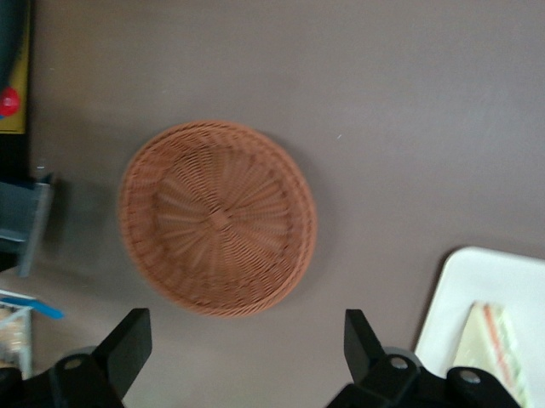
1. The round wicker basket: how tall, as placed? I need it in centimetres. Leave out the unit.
5.8
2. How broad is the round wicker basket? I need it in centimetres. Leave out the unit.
28.8
